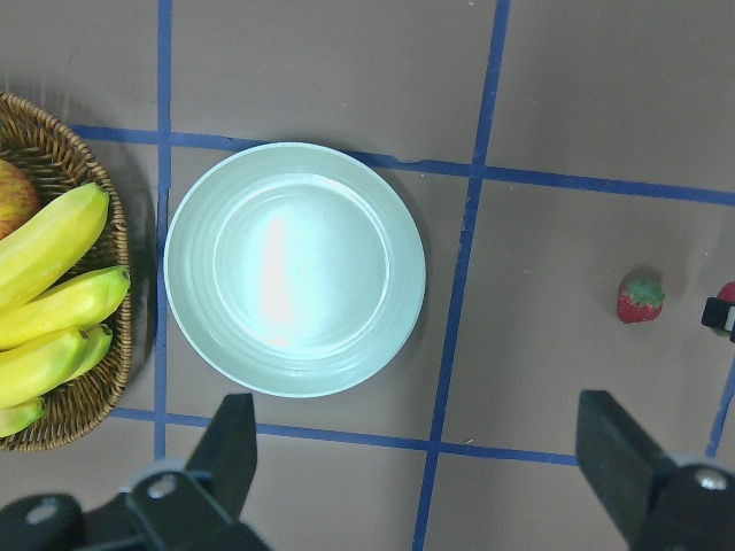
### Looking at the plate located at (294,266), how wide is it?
Measured across, the plate located at (294,266) comes to 19.6 centimeters.

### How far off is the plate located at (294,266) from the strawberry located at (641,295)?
As the crow flies, the strawberry located at (641,295) to the plate located at (294,266) is 26.5 centimeters.

